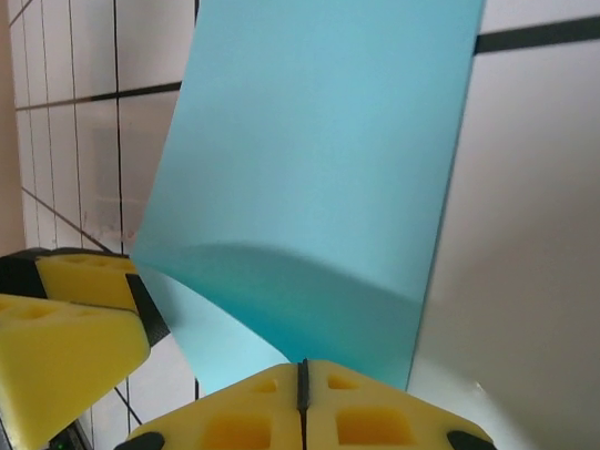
Looking through the camera, the spot at <243, 220> is about 14.4 centimetres away.
Looking at the spot at <20, 94> and the spot at <234, 438>, what sits nearer the lens is the spot at <234, 438>.
The spot at <324, 340> appears at a camera distance of 12.2 centimetres.
